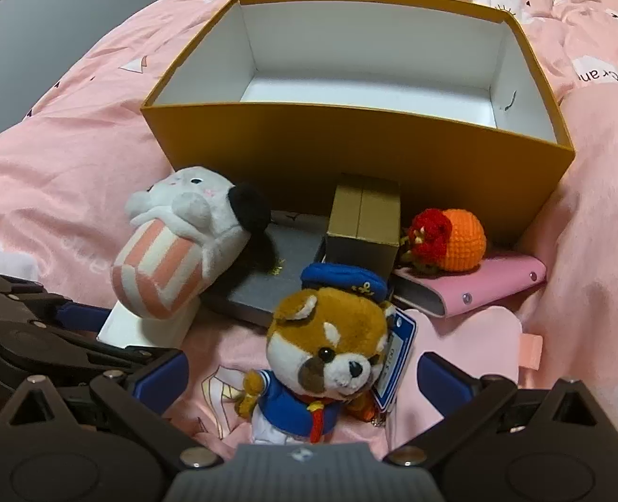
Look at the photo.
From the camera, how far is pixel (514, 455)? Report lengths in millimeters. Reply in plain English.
The range from the camera to pixel (514, 455) is 49 millimeters.
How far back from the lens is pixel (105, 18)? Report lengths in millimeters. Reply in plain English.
From the viewpoint of this photo, pixel (105, 18) is 1286 millimeters away.
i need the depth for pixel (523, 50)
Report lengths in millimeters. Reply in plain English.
Pixel (523, 50) has a depth from the camera of 238 millimeters.
